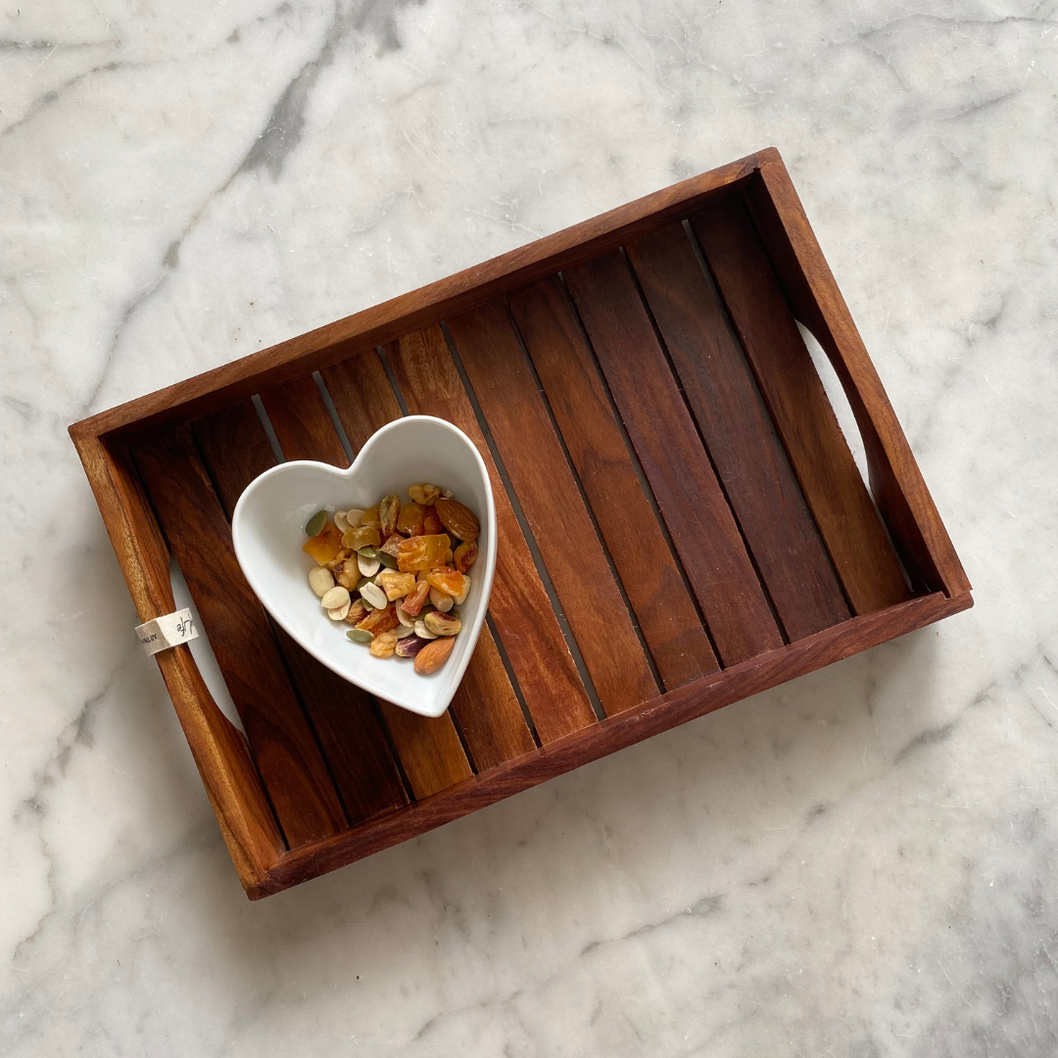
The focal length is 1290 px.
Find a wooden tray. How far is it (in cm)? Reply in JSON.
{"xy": [591, 504], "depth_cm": 65.2}
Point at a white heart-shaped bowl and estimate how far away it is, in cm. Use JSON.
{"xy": [362, 489], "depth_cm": 63.8}
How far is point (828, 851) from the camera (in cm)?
70.6
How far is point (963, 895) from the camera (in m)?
0.706
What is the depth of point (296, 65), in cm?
72.7
